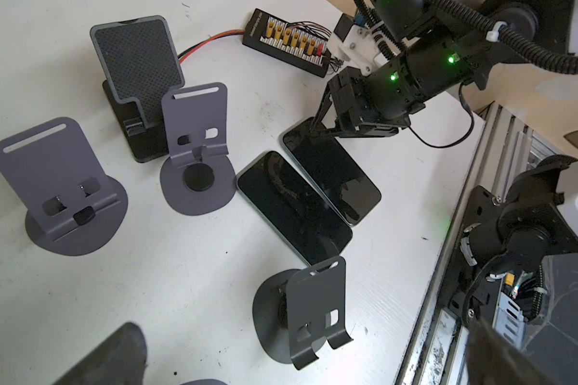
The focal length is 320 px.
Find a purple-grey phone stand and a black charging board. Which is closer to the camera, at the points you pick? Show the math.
Purple-grey phone stand: pixel (75, 200), depth ≈ 27.6 cm
Black charging board: pixel (294, 54), depth ≈ 49.7 cm
Depths: 27.6 < 49.7
Answer: purple-grey phone stand
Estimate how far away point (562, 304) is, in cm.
44.4
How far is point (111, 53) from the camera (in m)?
0.295
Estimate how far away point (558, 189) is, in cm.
31.6
